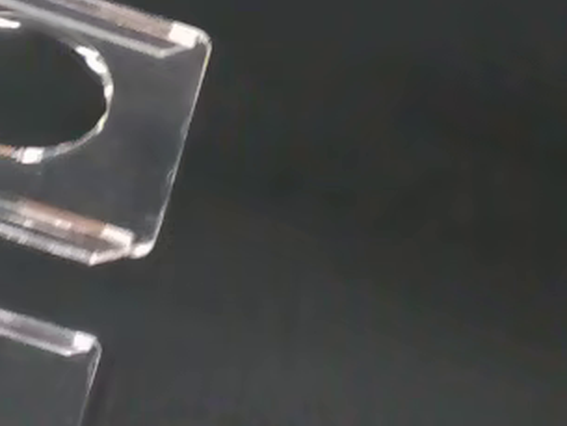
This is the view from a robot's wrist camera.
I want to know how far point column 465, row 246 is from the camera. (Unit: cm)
Around 53.8 centimetres.
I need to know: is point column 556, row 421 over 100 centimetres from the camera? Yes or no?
No.
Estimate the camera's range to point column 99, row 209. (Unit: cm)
Around 25.8 centimetres.
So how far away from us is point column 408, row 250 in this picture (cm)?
Around 52.7 centimetres.
